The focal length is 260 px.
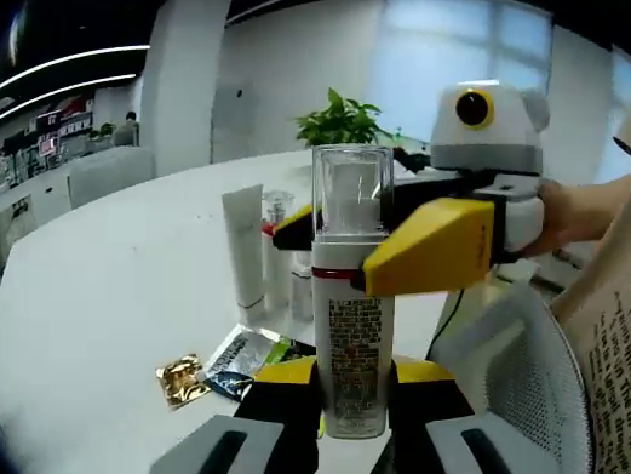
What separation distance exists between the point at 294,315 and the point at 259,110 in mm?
2979

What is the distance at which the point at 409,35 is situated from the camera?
5.578 feet

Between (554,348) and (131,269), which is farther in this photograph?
(131,269)

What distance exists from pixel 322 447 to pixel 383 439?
64 millimetres

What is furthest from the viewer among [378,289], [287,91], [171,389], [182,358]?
[287,91]

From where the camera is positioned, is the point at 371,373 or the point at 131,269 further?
the point at 131,269

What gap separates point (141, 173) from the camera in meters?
0.97

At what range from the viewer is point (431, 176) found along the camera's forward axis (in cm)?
14.5

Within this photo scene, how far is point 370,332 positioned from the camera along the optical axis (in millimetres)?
81

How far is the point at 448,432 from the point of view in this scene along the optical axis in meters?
0.04

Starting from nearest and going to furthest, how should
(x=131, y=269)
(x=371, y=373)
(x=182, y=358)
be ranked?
(x=371, y=373) < (x=182, y=358) < (x=131, y=269)

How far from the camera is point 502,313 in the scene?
231 millimetres

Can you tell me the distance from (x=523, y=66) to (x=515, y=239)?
8.260 feet

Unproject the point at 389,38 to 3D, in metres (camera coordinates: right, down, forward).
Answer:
(0.621, -1.890, 1.802)

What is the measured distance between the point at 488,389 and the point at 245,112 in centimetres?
336.5

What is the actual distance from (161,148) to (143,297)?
2.55m

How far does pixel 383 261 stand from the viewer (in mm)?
62

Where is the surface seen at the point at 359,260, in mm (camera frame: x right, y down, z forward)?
(13, 7, 78)

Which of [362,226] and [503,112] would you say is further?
[503,112]

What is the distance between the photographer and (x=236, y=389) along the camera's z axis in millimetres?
240

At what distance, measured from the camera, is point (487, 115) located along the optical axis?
0.12 meters

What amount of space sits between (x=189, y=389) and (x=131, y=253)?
36.8cm

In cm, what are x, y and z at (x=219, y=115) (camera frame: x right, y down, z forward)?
(-135.4, -166.2, 308.1)
